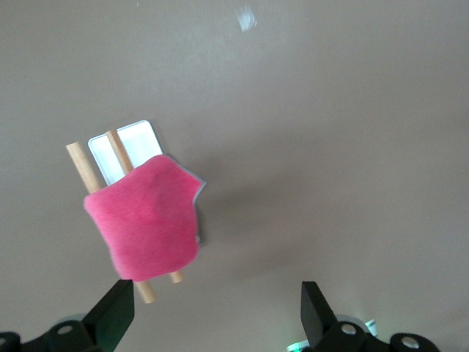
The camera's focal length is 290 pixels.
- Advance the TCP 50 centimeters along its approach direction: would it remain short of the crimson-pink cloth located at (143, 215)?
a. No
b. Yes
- a. No
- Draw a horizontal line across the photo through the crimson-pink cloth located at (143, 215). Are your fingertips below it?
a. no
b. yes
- b. yes
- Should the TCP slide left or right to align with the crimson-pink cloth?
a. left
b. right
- a. left
